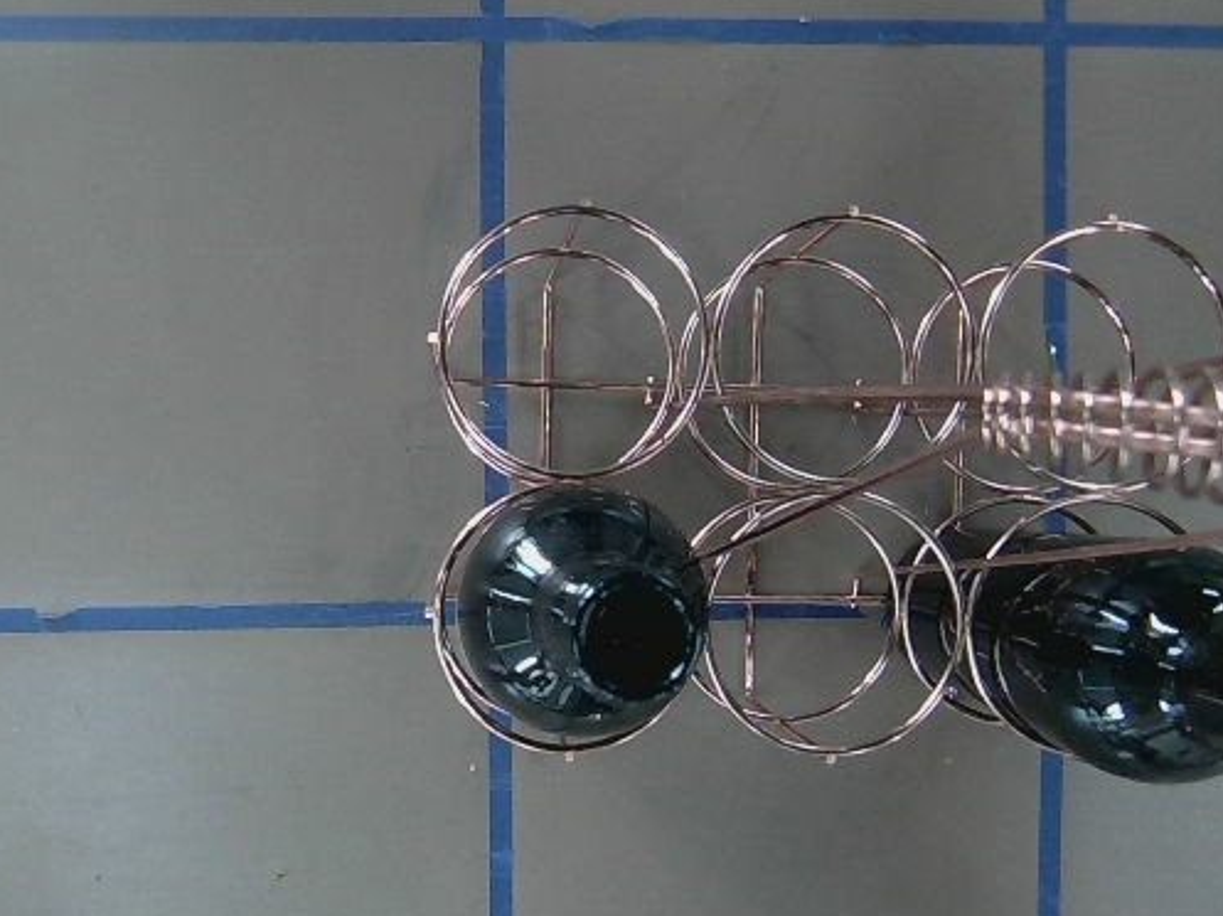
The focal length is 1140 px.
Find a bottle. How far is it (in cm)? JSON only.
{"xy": [1155, 666], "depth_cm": 30.6}
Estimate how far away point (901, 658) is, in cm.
47.9
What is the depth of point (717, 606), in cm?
47.8
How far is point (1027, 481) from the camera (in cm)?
47.9
